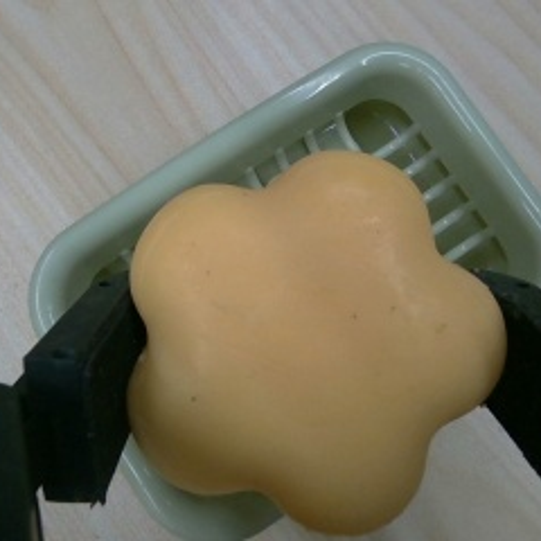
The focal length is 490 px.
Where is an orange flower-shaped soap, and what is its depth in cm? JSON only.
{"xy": [325, 350], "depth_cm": 7.2}
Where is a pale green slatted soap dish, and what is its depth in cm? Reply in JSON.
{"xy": [382, 104], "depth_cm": 13.8}
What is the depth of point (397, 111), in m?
0.14
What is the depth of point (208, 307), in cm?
7.3
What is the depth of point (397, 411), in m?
0.07
